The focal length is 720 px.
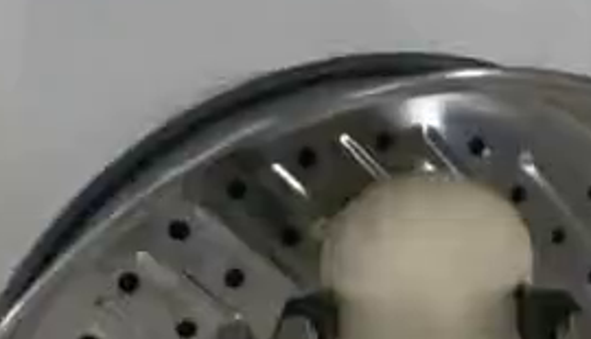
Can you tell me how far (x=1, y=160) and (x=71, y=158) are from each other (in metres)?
0.03

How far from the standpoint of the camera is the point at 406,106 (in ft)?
0.80

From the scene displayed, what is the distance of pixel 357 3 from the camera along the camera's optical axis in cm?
38.8

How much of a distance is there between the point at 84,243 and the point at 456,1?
28.9cm

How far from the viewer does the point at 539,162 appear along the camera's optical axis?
0.837 ft

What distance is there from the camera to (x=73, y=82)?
37.0 cm

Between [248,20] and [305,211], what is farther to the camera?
[248,20]

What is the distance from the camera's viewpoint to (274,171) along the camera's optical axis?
0.787ft

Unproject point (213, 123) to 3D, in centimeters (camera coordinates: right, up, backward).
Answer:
(-2.4, 1.4, -21.8)

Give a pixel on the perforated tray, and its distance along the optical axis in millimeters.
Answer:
(160, 316), 244 millimeters

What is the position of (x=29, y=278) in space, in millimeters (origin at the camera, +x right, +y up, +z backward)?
(-79, -32, -229)

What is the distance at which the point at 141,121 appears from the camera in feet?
1.24

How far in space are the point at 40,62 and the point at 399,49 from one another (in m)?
0.18

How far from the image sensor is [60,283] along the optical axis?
0.17 meters

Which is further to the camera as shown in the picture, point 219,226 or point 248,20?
point 248,20

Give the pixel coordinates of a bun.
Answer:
(423, 267)

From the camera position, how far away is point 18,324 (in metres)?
0.17

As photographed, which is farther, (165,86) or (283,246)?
(165,86)

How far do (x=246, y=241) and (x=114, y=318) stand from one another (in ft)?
0.16
